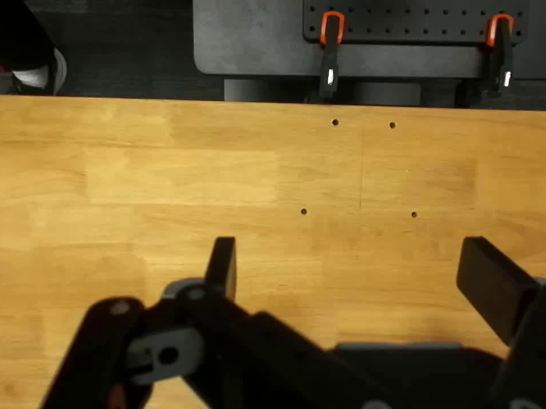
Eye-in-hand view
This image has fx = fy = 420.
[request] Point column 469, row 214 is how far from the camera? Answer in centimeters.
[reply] Approx. 60.4 cm.
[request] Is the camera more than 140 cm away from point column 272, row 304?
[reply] No.
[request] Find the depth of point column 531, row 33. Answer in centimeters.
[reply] Approx. 60.7 cm.
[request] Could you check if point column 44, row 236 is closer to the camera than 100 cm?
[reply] Yes.
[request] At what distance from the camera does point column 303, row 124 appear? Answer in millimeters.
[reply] Approx. 589 mm.
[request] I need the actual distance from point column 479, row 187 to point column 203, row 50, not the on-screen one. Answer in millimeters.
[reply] Approx. 452 mm.
